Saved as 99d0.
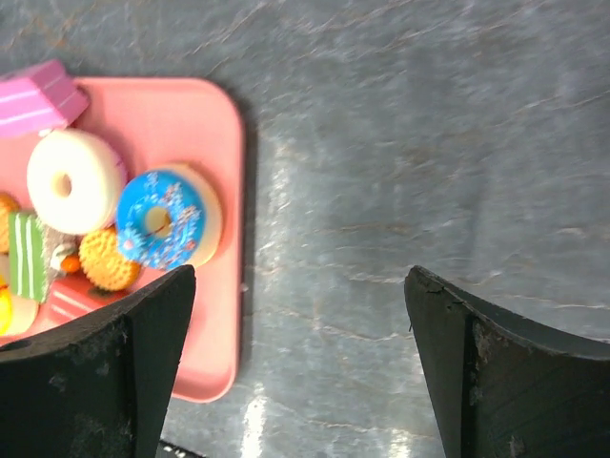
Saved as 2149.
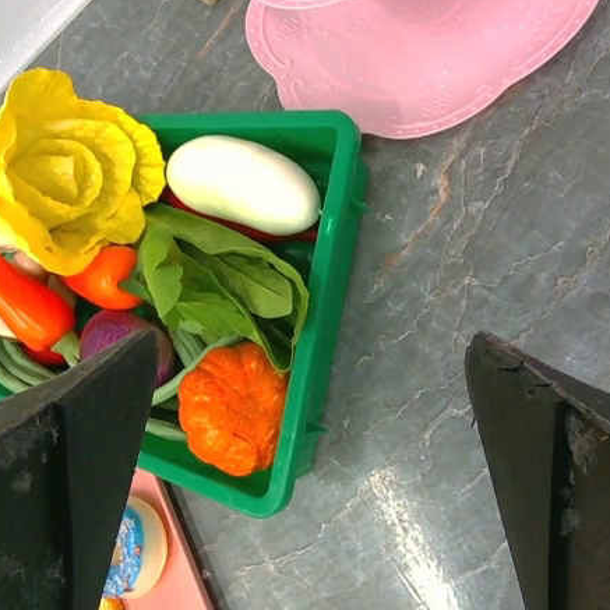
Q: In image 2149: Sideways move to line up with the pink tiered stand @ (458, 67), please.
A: Something like 3.9 in to the right.
